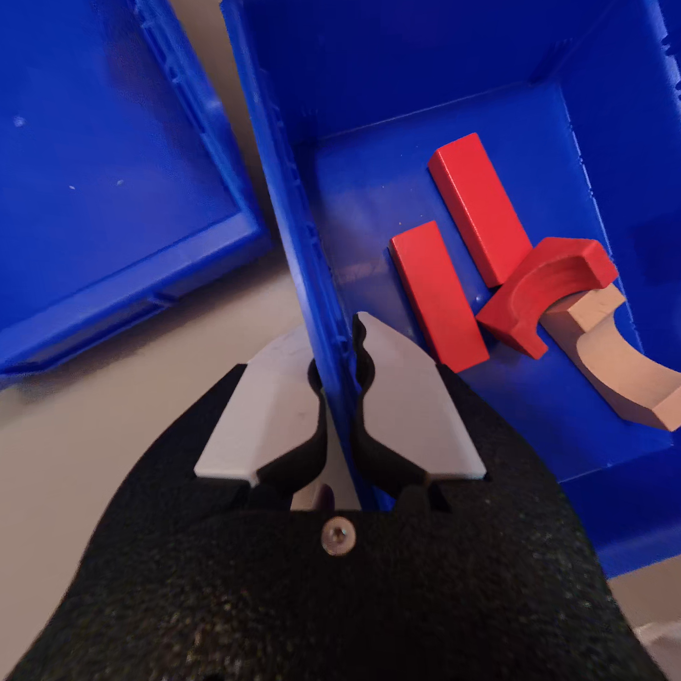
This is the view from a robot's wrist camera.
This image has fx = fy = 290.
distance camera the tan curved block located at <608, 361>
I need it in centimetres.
17.4 centimeters
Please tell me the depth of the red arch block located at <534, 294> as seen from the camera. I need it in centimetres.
16.2 centimeters
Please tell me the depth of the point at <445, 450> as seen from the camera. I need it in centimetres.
6.7 centimeters
